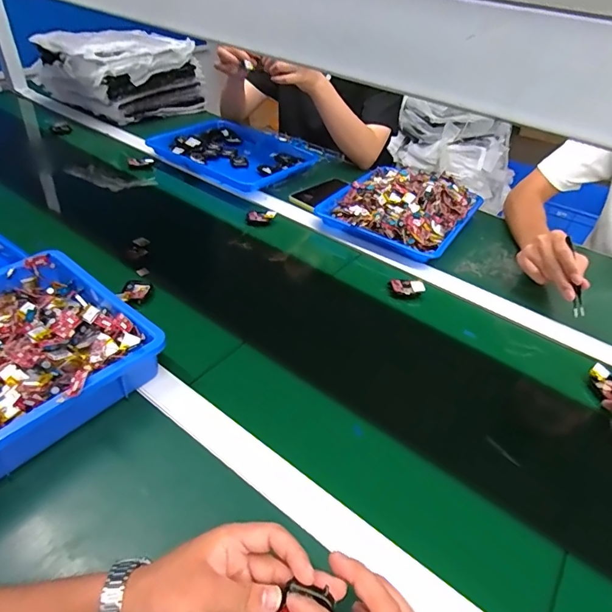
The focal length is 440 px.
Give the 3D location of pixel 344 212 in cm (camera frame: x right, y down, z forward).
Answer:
(7.0, -17.1, 80.3)

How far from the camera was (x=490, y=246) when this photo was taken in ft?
2.610

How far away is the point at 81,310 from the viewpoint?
1.678 ft

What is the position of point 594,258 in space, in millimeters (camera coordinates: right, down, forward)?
(590, -98, 896)

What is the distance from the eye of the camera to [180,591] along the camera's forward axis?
292mm

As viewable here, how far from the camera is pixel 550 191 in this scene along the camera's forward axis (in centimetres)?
84.8

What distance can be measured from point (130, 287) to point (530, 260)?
59.2 centimetres

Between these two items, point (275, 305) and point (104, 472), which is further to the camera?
point (275, 305)

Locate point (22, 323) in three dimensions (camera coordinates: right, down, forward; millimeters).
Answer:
(-322, 20, 497)

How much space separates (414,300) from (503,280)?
179 millimetres

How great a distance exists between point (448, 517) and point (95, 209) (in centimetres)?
151.4

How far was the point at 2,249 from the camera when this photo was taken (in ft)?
2.168

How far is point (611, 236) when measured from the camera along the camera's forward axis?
0.861m

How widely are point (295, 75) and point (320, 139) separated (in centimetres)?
32.1

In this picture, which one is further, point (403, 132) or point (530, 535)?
point (403, 132)

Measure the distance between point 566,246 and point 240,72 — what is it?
0.734 metres

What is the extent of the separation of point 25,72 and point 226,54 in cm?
71.2

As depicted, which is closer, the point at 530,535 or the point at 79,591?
the point at 79,591

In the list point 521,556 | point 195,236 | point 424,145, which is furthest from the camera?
point 195,236

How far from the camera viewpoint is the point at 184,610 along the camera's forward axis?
286mm

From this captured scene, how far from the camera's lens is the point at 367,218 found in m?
0.778

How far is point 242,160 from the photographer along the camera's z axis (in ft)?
3.103

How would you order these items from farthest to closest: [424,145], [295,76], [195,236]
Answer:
[195,236]
[424,145]
[295,76]
